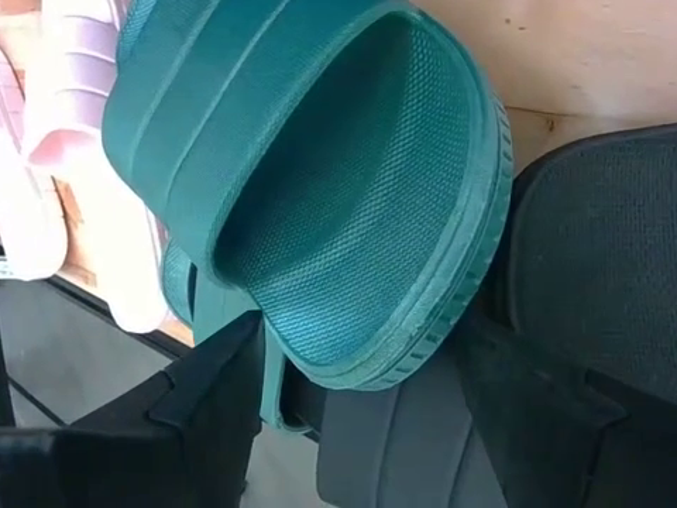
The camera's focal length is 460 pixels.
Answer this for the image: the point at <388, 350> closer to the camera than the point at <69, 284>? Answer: yes
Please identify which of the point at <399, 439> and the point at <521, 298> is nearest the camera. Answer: the point at <521, 298>
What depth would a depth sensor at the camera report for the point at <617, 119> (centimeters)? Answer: 16.5 centimeters
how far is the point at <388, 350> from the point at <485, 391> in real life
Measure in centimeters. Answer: 2.2 centimeters
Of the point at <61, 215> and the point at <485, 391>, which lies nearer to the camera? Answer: the point at <485, 391>
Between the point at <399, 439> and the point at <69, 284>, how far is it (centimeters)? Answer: 39.7 centimeters
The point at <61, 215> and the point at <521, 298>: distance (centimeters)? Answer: 40.8 centimeters
